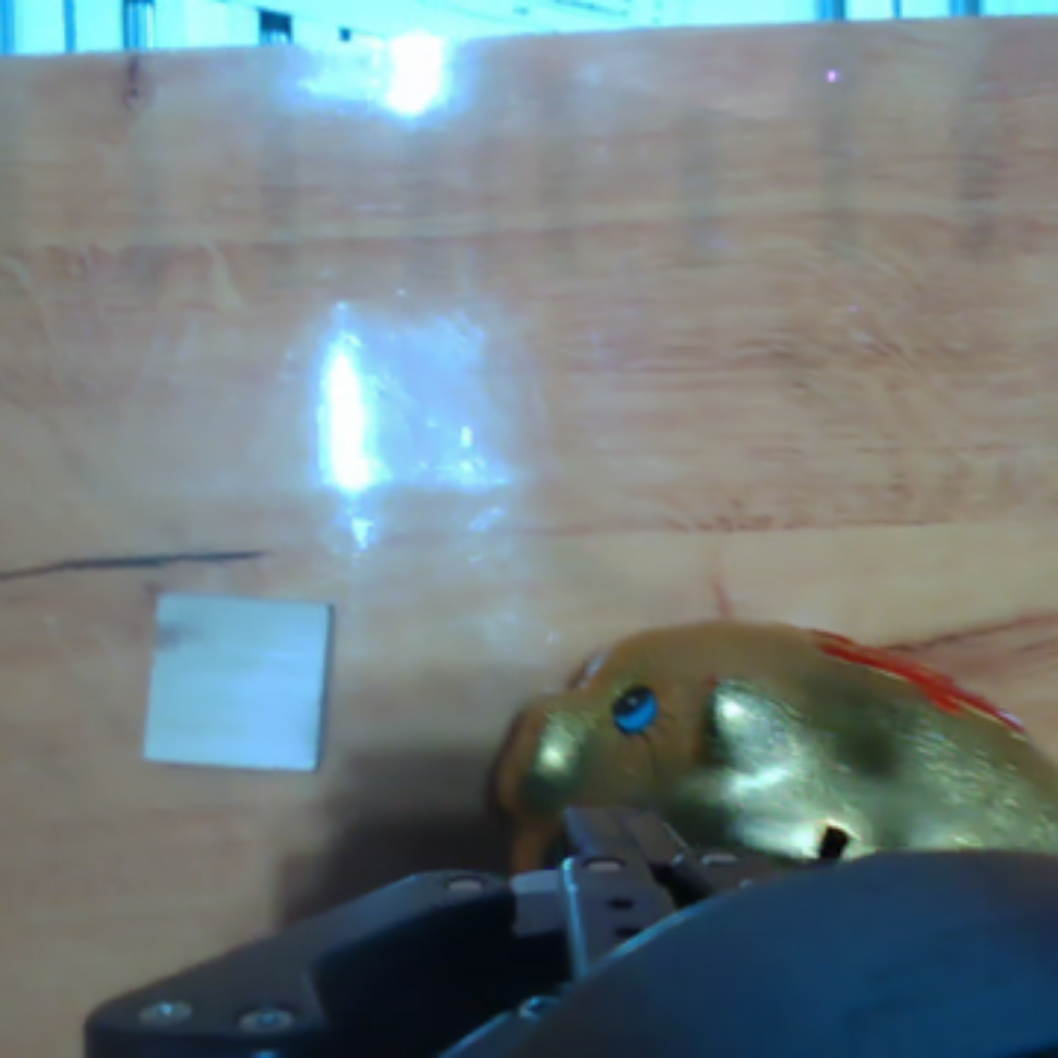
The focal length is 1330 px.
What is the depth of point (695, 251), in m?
0.438
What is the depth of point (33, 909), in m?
0.430
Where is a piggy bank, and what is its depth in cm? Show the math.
Pixel: (809, 750)
Opposite edges: (502, 751), (1028, 734)
Apparent span = sqrt((1028 - 502)^2 + (751 - 734)^2) = 526 px
Physical span ≈ 13.6 cm
Distance = focal length * physical span / apparent span = 1330 * 13.6 / 526 = 34.4 cm
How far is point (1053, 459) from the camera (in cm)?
43.7
